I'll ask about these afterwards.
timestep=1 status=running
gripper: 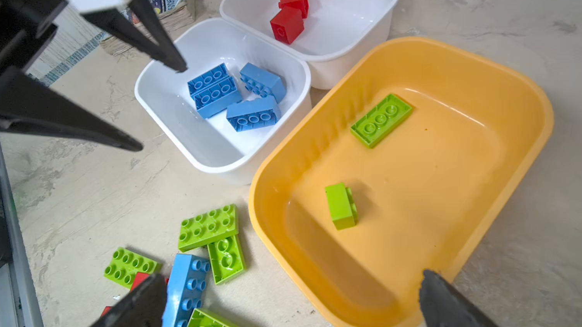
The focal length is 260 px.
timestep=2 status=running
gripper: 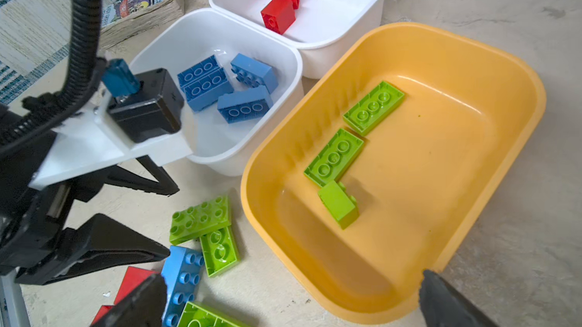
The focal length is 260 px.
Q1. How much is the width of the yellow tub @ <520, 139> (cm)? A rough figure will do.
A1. About 16cm, judging by the image.

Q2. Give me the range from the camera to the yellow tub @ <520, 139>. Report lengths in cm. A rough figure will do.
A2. The yellow tub @ <520, 139> sits about 19cm away.

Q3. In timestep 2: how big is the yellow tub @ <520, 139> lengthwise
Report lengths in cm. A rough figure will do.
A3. It measures roughly 24cm.

